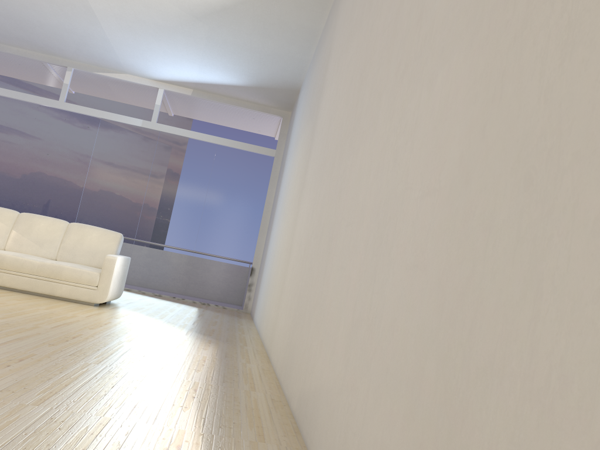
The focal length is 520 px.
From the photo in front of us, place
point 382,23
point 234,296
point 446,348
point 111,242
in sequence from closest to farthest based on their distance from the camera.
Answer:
point 446,348 → point 382,23 → point 111,242 → point 234,296

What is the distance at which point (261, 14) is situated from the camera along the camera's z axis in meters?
5.96

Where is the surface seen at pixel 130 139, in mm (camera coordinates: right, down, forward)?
(-2871, -1448, 8824)

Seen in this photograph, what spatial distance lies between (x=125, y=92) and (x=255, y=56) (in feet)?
11.9

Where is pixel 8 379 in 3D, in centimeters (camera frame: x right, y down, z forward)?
(-127, 68, 227)

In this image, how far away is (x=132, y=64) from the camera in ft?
27.4

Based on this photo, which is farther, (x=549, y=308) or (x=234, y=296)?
(x=234, y=296)

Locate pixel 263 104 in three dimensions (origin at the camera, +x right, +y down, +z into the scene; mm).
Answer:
(-637, -2104, 9033)

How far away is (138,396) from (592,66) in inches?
89.7

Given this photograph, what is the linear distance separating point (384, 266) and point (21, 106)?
1361cm

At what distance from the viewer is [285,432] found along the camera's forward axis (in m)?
2.30

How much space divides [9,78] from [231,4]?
9.65 metres

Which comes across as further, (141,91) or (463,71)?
(141,91)

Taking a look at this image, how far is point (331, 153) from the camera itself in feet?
10.6

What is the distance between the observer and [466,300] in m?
1.00

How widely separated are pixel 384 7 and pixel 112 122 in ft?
24.0

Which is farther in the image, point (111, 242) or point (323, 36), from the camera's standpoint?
point (111, 242)

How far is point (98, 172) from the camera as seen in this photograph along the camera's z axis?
8.71 meters

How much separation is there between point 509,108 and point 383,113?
42.0 inches

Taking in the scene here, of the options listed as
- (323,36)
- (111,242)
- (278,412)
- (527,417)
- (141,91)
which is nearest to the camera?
(527,417)

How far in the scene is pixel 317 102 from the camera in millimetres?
4829

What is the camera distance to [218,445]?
1971 mm

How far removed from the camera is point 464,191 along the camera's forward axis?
1.11 meters
